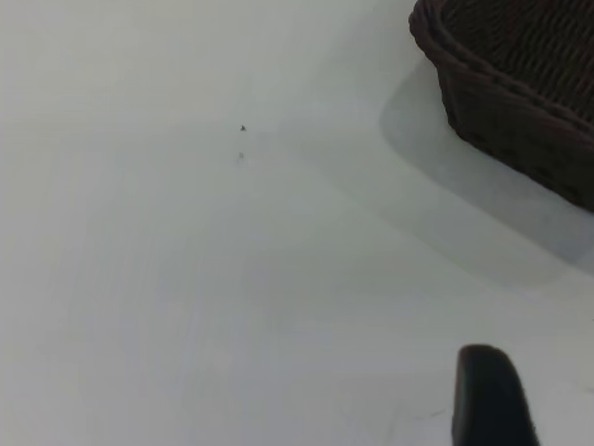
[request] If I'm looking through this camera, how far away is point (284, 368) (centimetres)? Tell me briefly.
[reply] The camera depth at point (284, 368) is 43.1 centimeters.
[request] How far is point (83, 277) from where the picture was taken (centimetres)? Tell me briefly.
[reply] Measured from the camera, point (83, 277) is 46.7 centimeters away.
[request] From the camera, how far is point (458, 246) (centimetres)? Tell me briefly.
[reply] Point (458, 246) is at a depth of 45.8 centimeters.
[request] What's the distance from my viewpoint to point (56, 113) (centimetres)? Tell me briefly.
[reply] From the lens, point (56, 113) is about 52.5 centimeters away.
